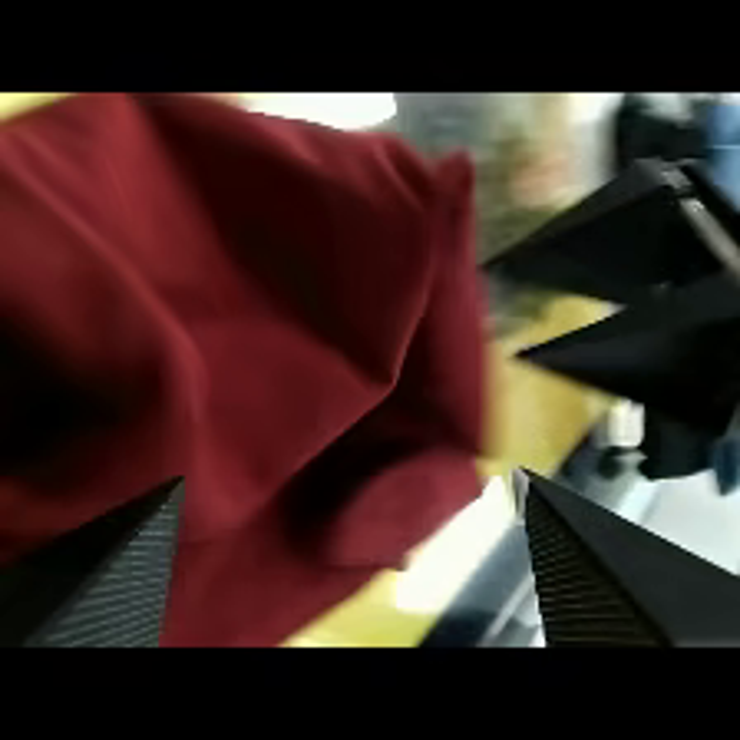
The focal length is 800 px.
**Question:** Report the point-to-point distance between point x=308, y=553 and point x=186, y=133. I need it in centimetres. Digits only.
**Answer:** 20.6

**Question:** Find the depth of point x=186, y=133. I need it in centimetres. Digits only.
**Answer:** 33.6

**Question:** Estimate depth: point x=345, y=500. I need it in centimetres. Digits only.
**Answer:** 40.1

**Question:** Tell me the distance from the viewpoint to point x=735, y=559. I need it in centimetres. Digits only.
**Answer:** 100.7

